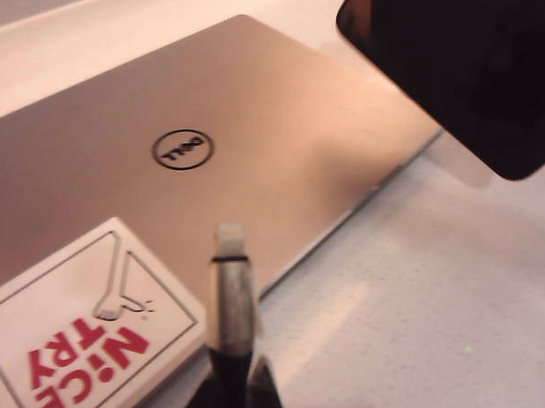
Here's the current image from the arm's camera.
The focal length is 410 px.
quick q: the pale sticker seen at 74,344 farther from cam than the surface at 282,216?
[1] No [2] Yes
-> [1]
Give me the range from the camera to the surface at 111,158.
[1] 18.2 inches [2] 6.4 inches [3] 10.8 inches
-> [3]
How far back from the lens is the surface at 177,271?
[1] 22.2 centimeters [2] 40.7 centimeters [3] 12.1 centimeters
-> [1]
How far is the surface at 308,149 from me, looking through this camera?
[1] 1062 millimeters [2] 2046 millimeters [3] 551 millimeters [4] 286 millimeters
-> [4]
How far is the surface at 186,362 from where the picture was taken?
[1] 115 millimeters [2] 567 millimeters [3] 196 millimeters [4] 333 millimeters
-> [3]
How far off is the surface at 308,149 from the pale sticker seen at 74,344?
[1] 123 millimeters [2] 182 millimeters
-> [2]
